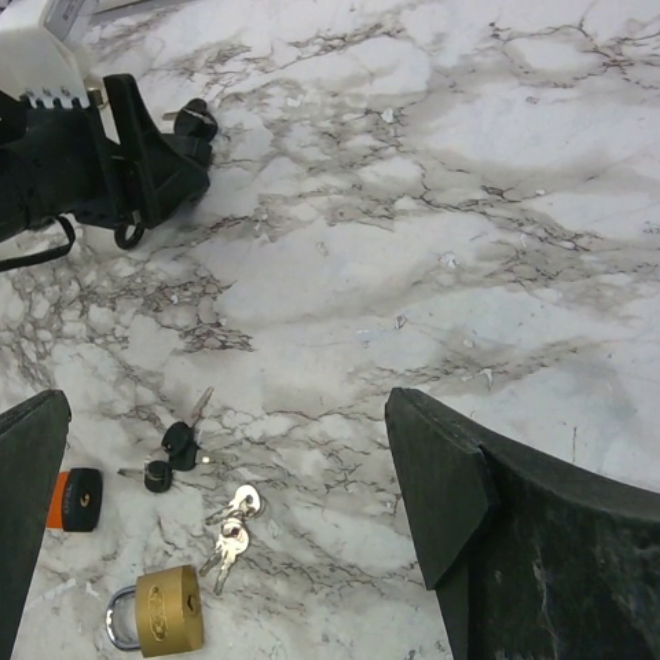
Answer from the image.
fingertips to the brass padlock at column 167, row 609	0.236 meters
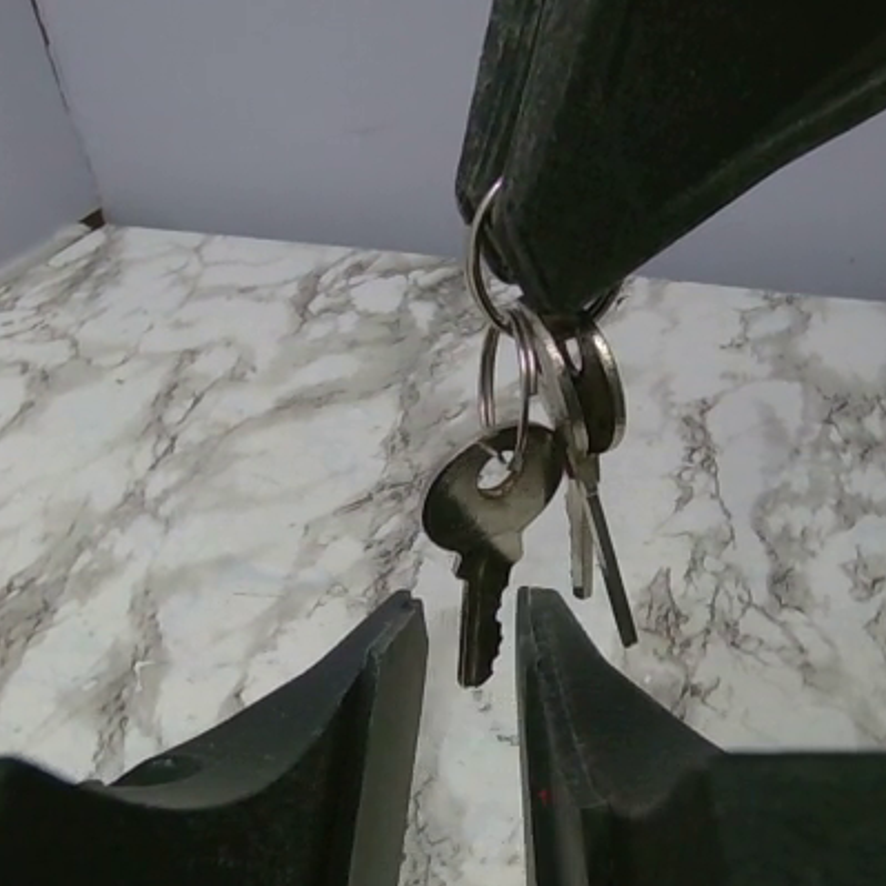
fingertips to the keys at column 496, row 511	0.046 meters
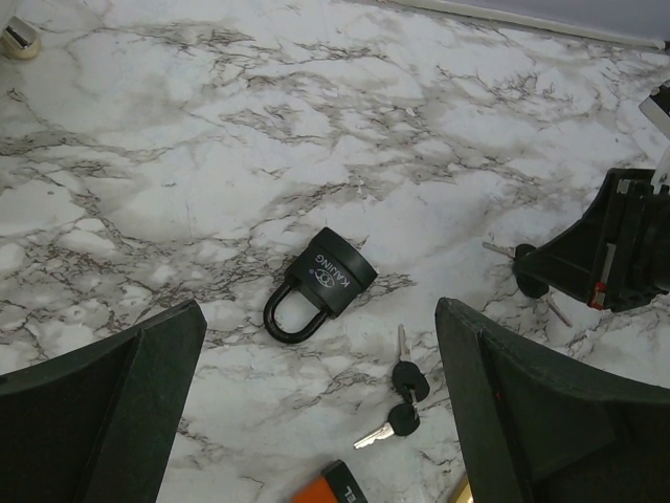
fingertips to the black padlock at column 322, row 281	0.152 meters
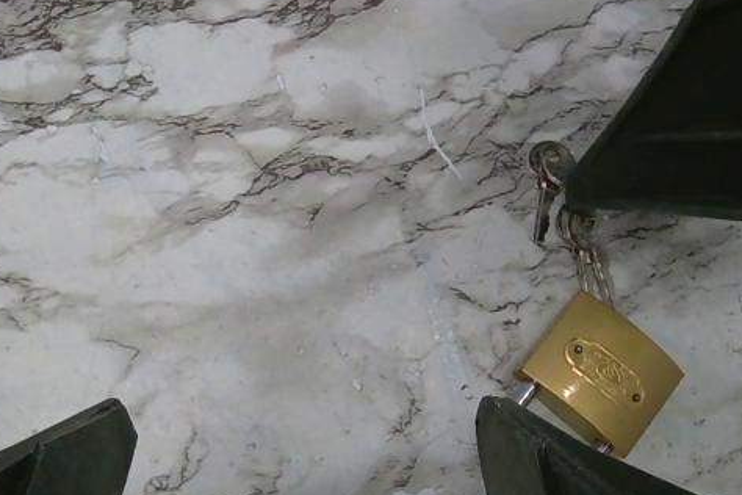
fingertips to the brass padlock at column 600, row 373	0.118 meters
